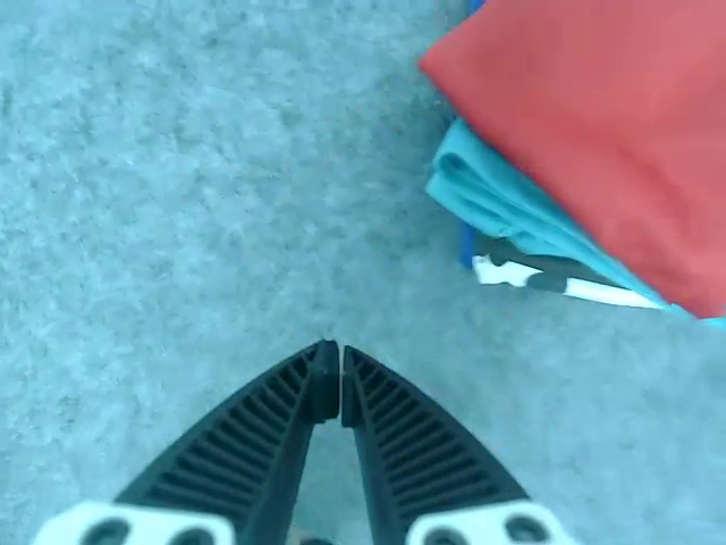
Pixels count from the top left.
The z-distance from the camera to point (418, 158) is 0.253 metres.
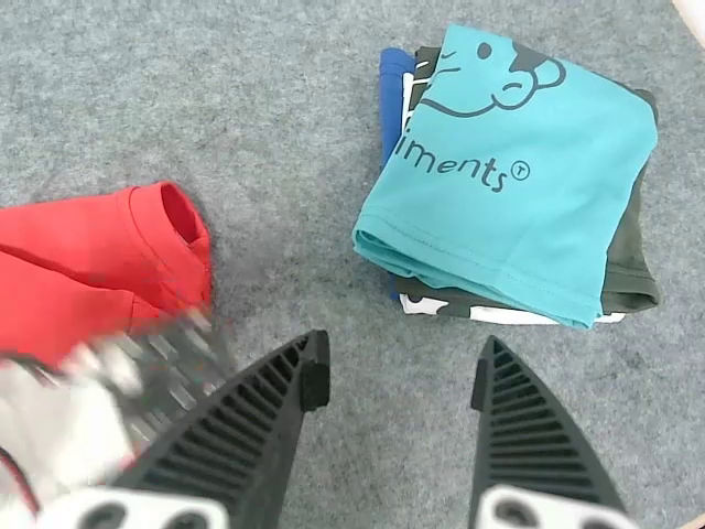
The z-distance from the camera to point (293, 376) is 0.116 metres.
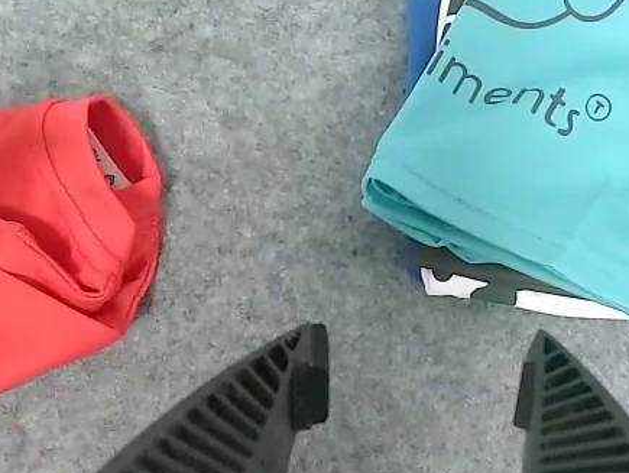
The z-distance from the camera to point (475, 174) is 0.257 metres.
